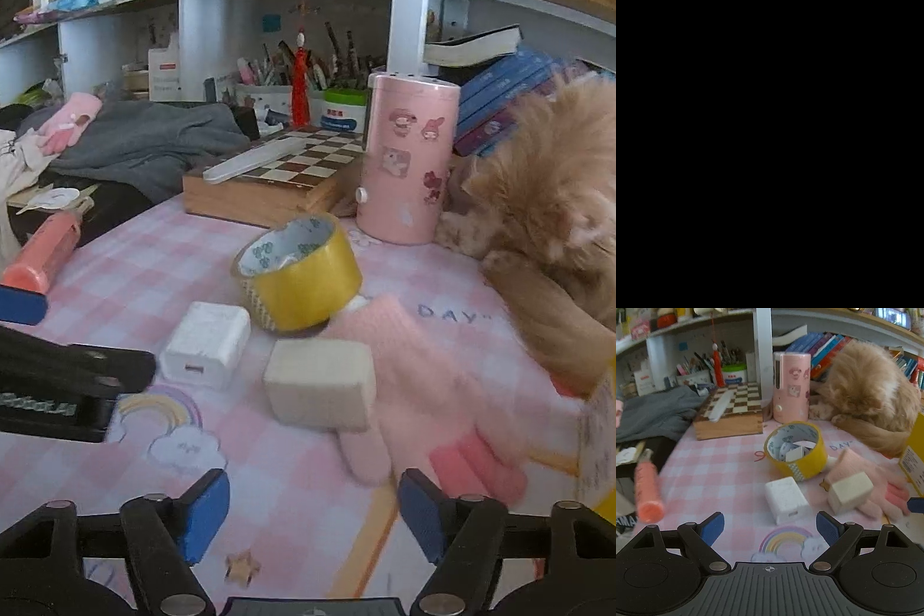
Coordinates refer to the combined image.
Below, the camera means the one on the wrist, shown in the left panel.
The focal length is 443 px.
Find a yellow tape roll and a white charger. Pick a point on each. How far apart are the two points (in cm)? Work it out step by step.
Yellow tape roll: pixel (300, 275), depth ≈ 25.6 cm
White charger: pixel (207, 345), depth ≈ 25.2 cm
Gap in the image plane ≈ 6.8 cm
Depth gap = 25.6 - 25.2 = 0.4 cm
Straight-line distance = √(gap in the image plane² + depth gap²) = √(6.8² + 0.4²) = 6.8 cm
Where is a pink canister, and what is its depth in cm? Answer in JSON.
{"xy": [412, 156], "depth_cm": 34.7}
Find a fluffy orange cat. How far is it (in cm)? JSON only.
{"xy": [604, 197], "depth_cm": 24.3}
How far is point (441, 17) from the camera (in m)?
0.546
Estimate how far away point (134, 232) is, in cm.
41.1
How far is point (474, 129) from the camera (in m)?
0.514
